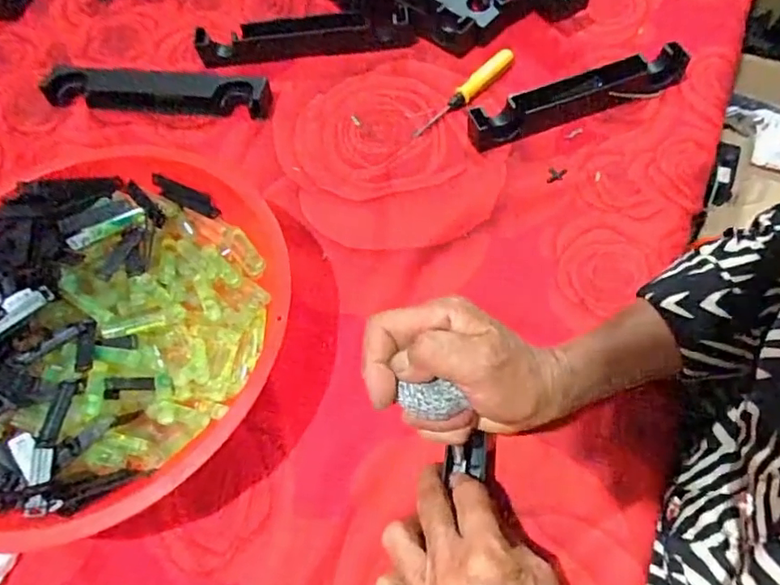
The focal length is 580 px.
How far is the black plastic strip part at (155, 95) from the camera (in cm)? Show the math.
Edges: (39, 85), (272, 99)
Actual size: about 20.4 cm
Apparent size = sqrt((272 - 39)^2 + (99 - 85)^2) = 233 px
Distance from the camera = focal length * actual size / apparent size = 580 * 20.4 / 233 = 50.8 cm
